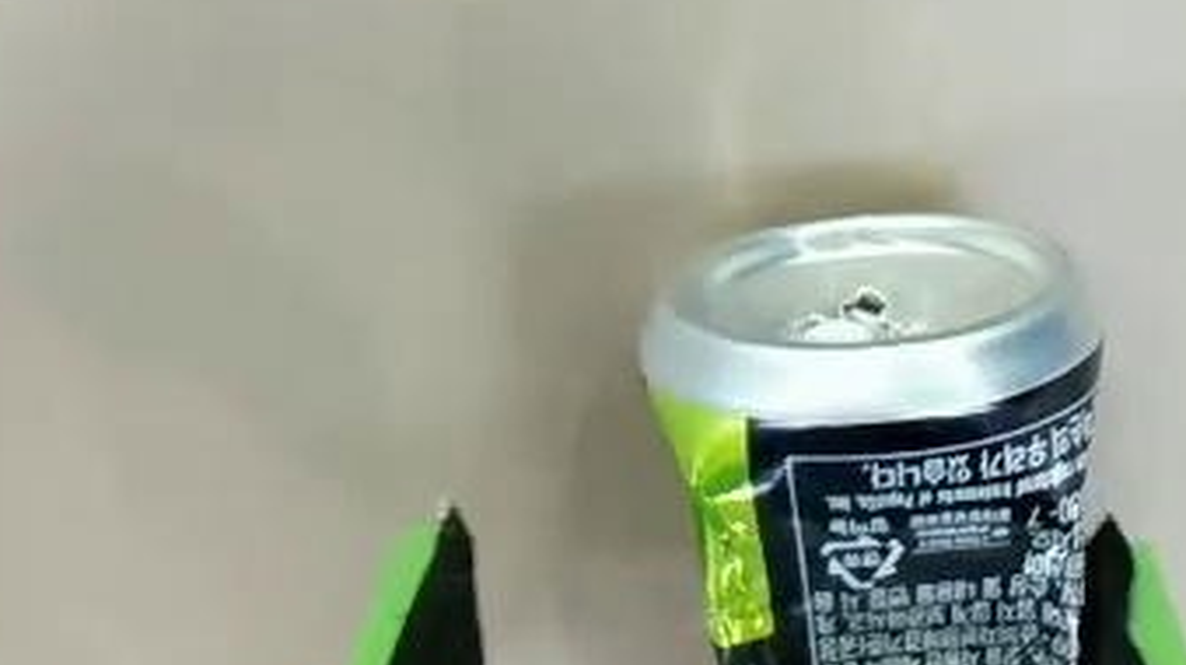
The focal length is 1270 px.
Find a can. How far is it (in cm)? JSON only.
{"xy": [872, 379], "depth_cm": 11.9}
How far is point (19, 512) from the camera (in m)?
0.166
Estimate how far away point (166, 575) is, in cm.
17.1
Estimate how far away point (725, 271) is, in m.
0.136
